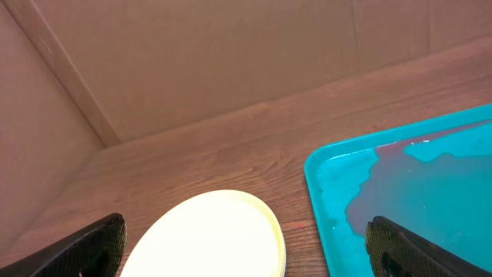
Prompt: How far left or right of the fingertips is the teal tray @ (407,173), in centimeters? Leave out the unit. Positive means right.
Response: 19.1

Prompt: What's the camera depth reading for the teal tray, in centimeters? Leave out the unit.
Response: 29.4

